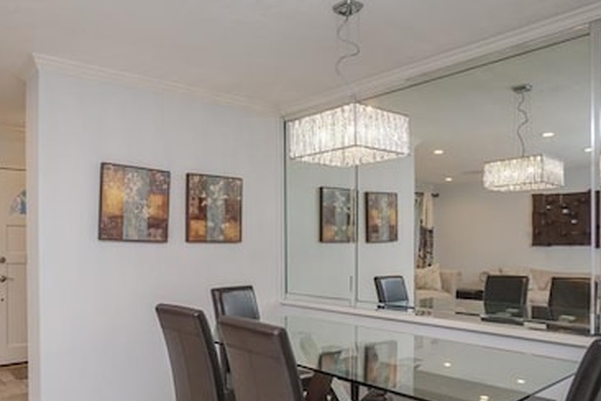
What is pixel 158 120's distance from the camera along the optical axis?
3615 millimetres

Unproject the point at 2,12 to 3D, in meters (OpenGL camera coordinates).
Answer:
(-1.48, 0.93, -2.42)

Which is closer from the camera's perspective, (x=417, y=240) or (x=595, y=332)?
(x=595, y=332)

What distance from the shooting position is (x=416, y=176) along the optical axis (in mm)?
3743

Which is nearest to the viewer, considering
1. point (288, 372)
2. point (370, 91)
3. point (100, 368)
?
point (288, 372)

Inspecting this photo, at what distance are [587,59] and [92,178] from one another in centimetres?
288

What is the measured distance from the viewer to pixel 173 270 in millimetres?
3633

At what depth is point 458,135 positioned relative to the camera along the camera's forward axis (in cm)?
362

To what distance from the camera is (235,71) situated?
137 inches

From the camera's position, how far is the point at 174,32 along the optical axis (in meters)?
2.79

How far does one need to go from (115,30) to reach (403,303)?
8.26 ft

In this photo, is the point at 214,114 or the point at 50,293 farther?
the point at 214,114

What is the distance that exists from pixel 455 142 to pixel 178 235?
6.71 feet

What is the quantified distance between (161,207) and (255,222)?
928 millimetres

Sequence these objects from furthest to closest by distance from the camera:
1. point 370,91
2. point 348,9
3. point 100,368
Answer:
point 370,91
point 100,368
point 348,9

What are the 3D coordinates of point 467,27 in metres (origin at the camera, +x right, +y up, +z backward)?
(0.87, 0.91, -2.97)

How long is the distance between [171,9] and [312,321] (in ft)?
7.16

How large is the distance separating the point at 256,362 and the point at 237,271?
2284 mm

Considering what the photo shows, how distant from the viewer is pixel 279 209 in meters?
4.44

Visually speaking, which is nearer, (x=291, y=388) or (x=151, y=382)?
(x=291, y=388)

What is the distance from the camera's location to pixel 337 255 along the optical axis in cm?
410

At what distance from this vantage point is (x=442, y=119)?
3.63 meters

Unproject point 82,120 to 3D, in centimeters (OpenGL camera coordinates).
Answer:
(-143, 52, -319)
